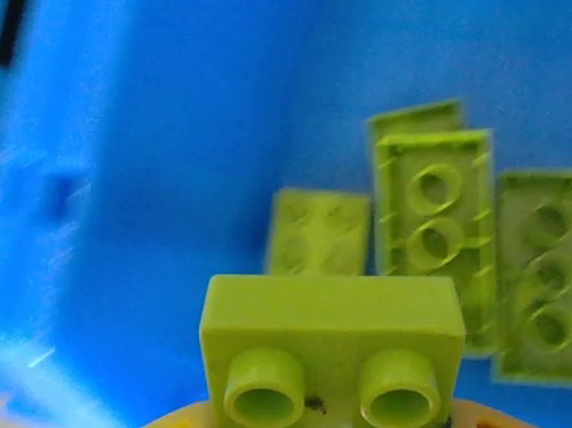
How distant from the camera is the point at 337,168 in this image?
0.715 feet

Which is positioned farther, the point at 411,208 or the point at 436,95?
the point at 436,95

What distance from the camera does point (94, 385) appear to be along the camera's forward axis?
13.4cm

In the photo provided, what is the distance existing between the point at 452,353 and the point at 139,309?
9.3 cm

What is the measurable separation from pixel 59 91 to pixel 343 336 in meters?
0.085

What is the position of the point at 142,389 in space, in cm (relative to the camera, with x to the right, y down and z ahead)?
(-3.6, 4.5, 15.3)

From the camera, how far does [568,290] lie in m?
0.170

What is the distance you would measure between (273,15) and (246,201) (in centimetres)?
6.0

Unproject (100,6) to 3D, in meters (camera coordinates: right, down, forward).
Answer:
(-0.038, -0.042, 0.124)

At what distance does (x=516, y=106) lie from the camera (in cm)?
20.4

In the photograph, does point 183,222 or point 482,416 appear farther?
point 183,222

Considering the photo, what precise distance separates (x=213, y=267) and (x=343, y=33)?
10.5cm

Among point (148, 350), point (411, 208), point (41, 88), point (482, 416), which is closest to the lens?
point (482, 416)

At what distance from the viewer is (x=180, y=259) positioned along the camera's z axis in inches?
6.34

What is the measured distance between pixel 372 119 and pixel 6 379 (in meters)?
0.132

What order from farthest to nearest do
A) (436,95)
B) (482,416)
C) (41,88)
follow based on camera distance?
(436,95) → (41,88) → (482,416)

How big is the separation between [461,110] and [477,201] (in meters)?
0.039

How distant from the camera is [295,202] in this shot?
0.199 metres

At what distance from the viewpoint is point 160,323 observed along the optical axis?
156mm

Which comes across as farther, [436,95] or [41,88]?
[436,95]

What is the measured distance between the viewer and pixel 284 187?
0.219m

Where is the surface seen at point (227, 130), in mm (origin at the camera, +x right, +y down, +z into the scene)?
(-17, -24, 174)

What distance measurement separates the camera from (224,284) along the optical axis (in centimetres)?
7.7
